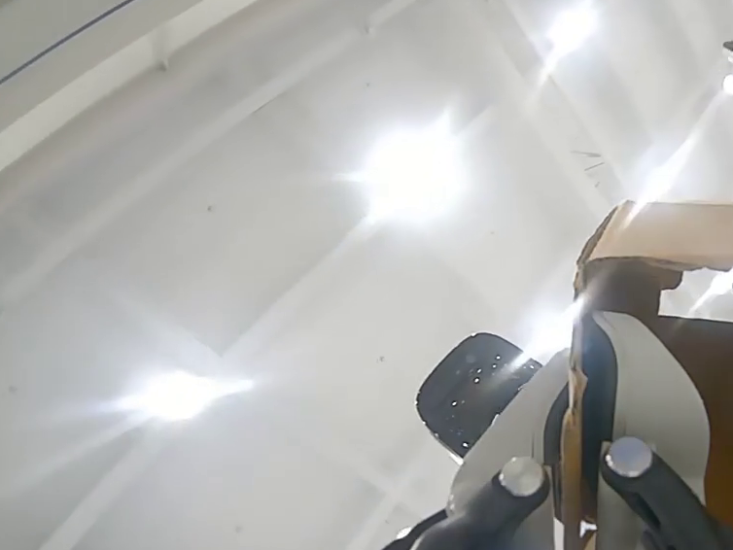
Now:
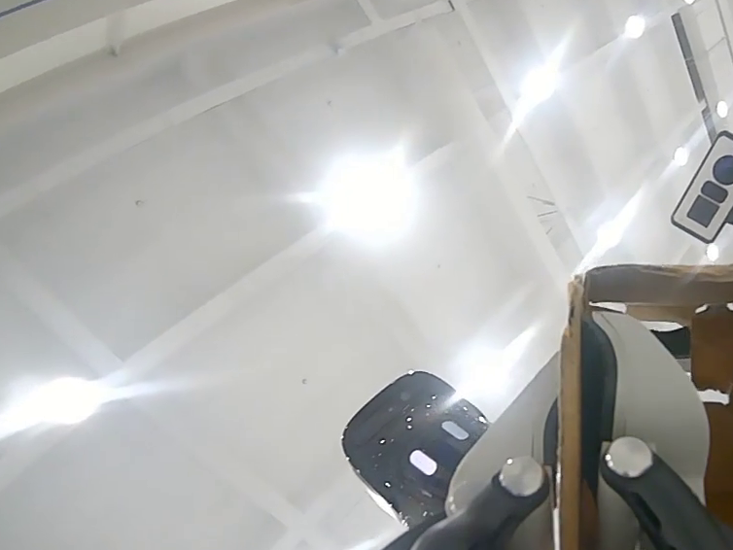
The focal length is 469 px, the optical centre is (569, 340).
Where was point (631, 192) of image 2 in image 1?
[679, 134]
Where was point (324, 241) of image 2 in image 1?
[381, 222]
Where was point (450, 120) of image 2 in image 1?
[487, 82]
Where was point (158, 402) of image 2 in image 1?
[254, 391]
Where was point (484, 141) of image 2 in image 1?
[523, 98]
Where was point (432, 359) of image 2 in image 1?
[495, 321]
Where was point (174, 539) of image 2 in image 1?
[284, 512]
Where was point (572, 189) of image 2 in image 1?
[619, 135]
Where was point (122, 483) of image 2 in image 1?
[233, 466]
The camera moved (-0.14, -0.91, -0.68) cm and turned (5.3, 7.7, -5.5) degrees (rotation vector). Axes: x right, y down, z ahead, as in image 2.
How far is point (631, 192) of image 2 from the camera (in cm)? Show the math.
In image 1: (679, 134)
Lens distortion: small
With the camera's turn undone = (679, 134) rotated by (-5.3, -7.7, 5.5) degrees = (628, 196)
Parallax in y = 196 - 192 = 4 px, too small to triangulate
Depth by eye: about 523.8 cm
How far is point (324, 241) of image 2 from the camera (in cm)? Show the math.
In image 1: (381, 222)
Lens distortion: too large to triangulate
Depth by eye: about 366.6 cm
